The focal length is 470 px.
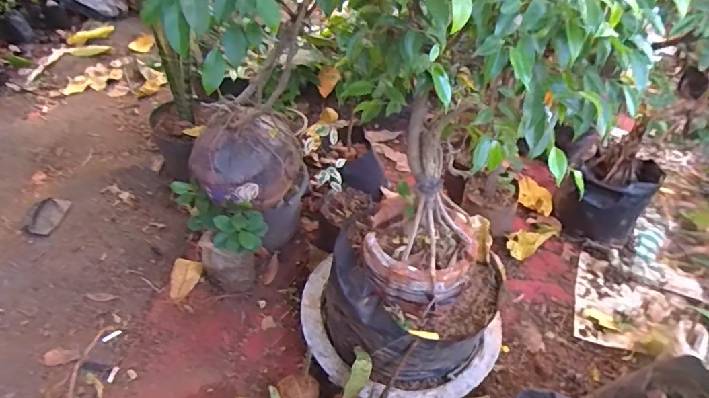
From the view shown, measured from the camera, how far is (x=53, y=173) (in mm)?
1245

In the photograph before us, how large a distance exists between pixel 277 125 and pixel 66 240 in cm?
58.7

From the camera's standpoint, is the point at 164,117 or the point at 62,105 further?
the point at 62,105

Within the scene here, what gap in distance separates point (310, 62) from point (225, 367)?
0.649 meters

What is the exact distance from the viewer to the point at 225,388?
867 mm

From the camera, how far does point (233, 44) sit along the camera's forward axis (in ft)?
2.219

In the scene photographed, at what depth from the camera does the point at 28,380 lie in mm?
885

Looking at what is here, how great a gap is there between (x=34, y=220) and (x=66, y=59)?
2.467 ft

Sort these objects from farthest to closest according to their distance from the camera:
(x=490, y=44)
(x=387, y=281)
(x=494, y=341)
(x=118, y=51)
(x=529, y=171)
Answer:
(x=118, y=51) → (x=529, y=171) → (x=494, y=341) → (x=387, y=281) → (x=490, y=44)

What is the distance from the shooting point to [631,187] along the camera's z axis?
1023mm

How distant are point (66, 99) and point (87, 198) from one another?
50.8cm

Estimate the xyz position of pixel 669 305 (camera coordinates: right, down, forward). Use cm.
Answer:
(66.3, 22.4, 99.0)

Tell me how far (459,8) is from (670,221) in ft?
3.623

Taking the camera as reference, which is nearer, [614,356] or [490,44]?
[490,44]

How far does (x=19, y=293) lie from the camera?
99.8cm

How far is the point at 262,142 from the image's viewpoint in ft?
2.910

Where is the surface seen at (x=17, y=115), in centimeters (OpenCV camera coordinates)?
(-99.2, -24.5, 138.7)

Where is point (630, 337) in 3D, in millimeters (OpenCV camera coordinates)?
(548, 274, 933)

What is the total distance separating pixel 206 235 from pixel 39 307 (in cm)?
38.5

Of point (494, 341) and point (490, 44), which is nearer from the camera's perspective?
point (490, 44)

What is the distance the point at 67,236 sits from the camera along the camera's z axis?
1098mm

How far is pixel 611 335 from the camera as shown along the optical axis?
0.940 metres

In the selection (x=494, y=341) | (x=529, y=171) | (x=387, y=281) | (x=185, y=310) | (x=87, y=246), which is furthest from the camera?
(x=529, y=171)
